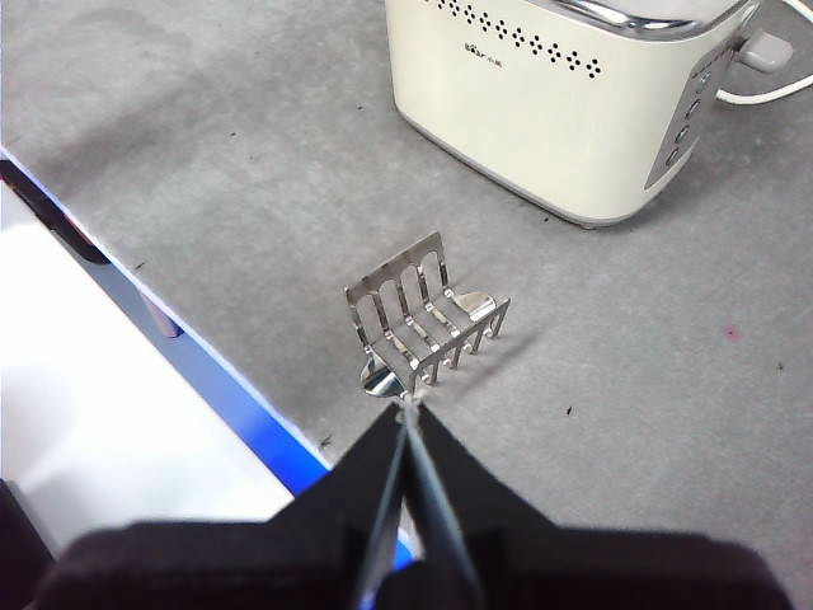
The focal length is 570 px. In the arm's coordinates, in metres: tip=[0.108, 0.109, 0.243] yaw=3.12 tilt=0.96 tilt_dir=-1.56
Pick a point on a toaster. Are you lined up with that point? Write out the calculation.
Toaster: pixel (577, 102)
Where the gripper would land, going straight down: (426, 578)
Error right in the image ≈ 0.096 m
Error up in the image ≈ 0.256 m
Image right, in the arm's axes = (cos(yaw), sin(yaw)) = (cos(3.12), sin(3.12)) = (-1.000, 0.022)
Image up, in the arm's axes = (-sin(yaw), cos(yaw)) = (-0.022, -1.000)
Move = error right * image right + error up * image up = 0.096 * (-1.000, 0.022) + 0.256 * (-0.022, -1.000) = (-0.102, -0.254) m
New position = tip + move = (0.108, 0.109) + (-0.102, -0.254) = (0.006, -0.145) m
Distance to move = sqrt((-0.102)^2 + (-0.254)^2) = 0.274 m
Lined up (within 0.02 m)? 0.274 >= 0.02, so no
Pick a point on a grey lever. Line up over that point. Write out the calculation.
Grey lever: pixel (766, 54)
Where the gripper would land, going straight down: (426, 578)
Error right in the image ≈ 0.212 m
Error up in the image ≈ 0.276 m
Image right, in the arm's axes = (cos(yaw), sin(yaw)) = (cos(3.12), sin(3.12)) = (-1.000, 0.022)
Image up, in the arm's axes = (-sin(yaw), cos(yaw)) = (-0.022, -1.000)
Move = error right * image right + error up * image up = 0.212 * (-1.000, 0.022) + 0.276 * (-0.022, -1.000) = (-0.218, -0.271) m
New position = tip + move = (0.108, 0.109) + (-0.218, -0.271) = (-0.110, -0.162) m
Distance to move = sqrt((-0.218)^2 + (-0.271)^2) = 0.348 m
Lined up before the move (within 0.02 m)? 0.348 >= 0.02, so no
